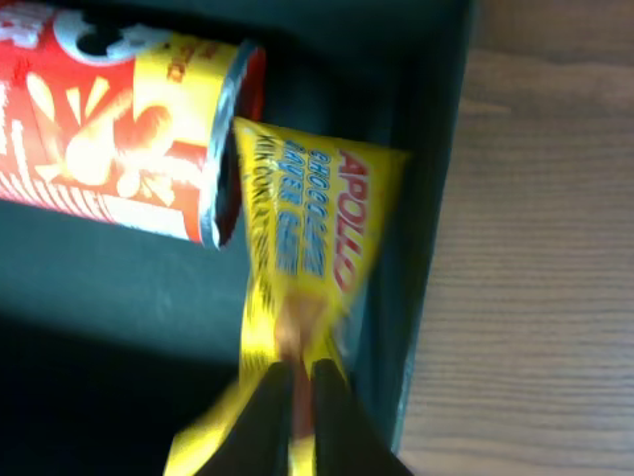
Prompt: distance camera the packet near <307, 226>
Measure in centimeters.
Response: The packet near <307, 226> is at a depth of 10.4 cm.

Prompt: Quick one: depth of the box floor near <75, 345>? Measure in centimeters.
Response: The box floor near <75, 345> has a depth from the camera of 19.5 cm.

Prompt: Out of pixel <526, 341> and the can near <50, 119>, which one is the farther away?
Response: Of pixel <526, 341> and the can near <50, 119>, the one with the larger depth is pixel <526, 341>.

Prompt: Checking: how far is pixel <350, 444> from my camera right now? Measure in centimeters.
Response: From the lens, pixel <350, 444> is about 6.3 cm away.

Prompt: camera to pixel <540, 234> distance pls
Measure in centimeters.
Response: Seen from the camera, pixel <540, 234> lies at a depth of 19.4 cm.

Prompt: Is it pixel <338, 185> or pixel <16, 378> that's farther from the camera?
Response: Of pixel <338, 185> and pixel <16, 378>, the more distant from the viewpoint is pixel <16, 378>.

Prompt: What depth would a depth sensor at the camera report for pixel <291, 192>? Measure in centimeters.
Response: The camera is separated from pixel <291, 192> by 10.6 cm.

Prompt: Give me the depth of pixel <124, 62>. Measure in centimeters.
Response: The camera sees pixel <124, 62> at a depth of 11.5 cm.

